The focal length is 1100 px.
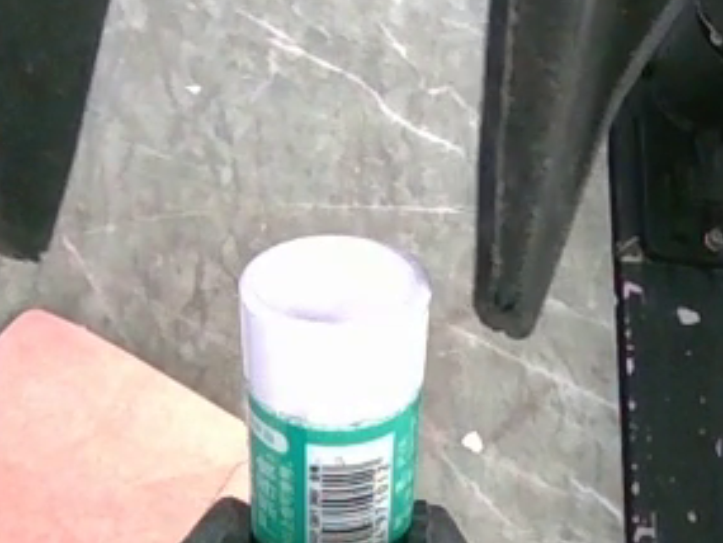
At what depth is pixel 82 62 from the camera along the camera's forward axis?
13.6 cm

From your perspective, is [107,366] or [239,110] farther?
[239,110]

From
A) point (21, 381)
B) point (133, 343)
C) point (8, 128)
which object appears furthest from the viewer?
point (133, 343)

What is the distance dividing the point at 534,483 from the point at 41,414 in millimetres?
221

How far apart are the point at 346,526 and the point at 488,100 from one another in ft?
0.161

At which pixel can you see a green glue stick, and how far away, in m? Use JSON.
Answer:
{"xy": [333, 450], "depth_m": 0.114}

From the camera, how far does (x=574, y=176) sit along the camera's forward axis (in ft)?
0.350

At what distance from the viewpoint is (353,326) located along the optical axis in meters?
0.108

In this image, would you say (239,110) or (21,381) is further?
(239,110)

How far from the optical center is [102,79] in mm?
544

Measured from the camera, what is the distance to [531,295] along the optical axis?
0.366ft

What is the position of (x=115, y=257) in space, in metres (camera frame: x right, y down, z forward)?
(-0.112, -0.005, 0.508)

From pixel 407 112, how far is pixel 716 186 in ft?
0.535

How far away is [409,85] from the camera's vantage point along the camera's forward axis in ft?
1.880

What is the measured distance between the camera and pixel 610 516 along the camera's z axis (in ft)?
1.632

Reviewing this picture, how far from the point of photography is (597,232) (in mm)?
557

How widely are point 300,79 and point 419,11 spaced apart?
7.9 cm

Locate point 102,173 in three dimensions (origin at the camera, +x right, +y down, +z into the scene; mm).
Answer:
(-121, -45, 524)
